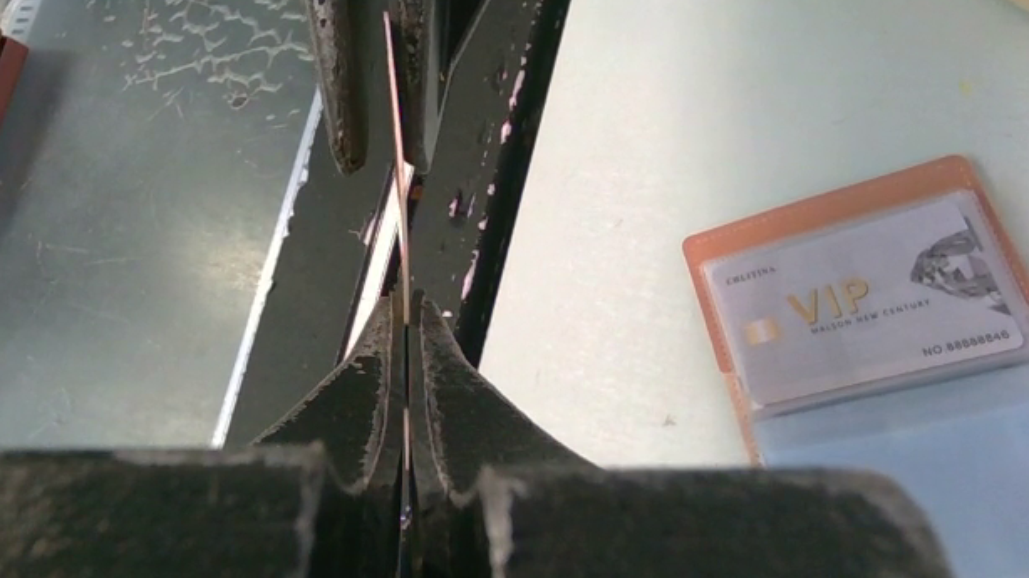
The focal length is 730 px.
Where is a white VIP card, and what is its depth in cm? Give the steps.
Location: (875, 300)
Edges: (846, 227), (888, 377)
Apparent span = sqrt((888 - 846)^2 + (377 - 227)^2) = 156 px
Actual span ≈ 5.7 cm
Depth = focal length * actual span / apparent span = 730 * 5.7 / 156 = 26.7 cm
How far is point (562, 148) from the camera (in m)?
0.34
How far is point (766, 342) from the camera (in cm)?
27.5
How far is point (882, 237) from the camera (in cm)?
26.9
